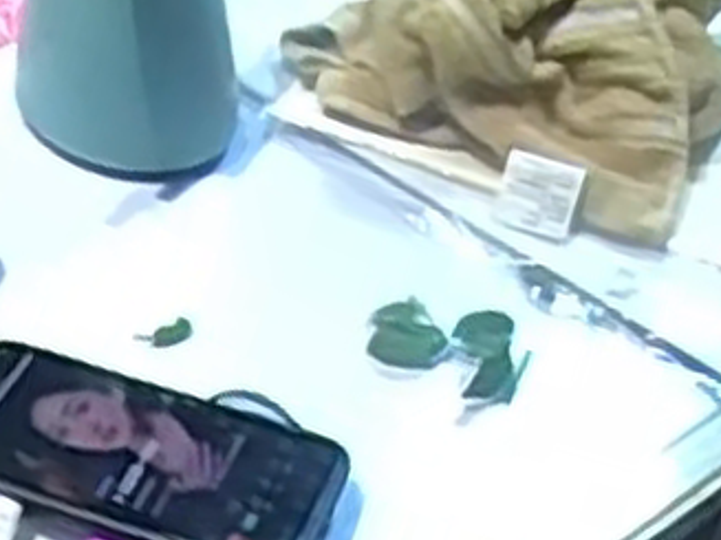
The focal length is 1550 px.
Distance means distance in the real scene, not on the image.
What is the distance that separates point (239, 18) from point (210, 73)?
41.6cm

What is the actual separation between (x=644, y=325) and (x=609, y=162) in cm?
8.6

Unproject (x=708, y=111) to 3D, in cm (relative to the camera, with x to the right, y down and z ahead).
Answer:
(16.0, -7.3, 73.6)

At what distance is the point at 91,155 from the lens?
2.313 feet

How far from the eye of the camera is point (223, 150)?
73.7 cm

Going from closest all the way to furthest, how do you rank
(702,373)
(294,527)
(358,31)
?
1. (294,527)
2. (702,373)
3. (358,31)

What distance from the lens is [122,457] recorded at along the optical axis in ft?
1.897

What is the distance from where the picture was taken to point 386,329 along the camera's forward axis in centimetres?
65.6

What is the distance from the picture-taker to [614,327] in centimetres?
68.1

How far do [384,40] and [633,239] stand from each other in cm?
14.3

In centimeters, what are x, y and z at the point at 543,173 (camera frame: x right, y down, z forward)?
(8.1, -4.3, 70.4)

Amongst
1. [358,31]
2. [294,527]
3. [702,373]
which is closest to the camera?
[294,527]

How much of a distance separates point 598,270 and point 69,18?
0.256m

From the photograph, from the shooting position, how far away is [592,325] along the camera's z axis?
685mm

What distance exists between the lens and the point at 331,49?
2.452 ft

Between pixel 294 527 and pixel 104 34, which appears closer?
pixel 294 527

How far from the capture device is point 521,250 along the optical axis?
0.703m

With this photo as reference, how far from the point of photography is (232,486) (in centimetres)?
57.3

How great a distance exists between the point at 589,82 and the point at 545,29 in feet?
0.103

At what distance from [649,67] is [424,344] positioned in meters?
0.176

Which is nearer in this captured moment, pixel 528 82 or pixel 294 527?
pixel 294 527

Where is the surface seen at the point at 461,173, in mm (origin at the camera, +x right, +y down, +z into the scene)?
(46, -45, 721)

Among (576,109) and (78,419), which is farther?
(576,109)
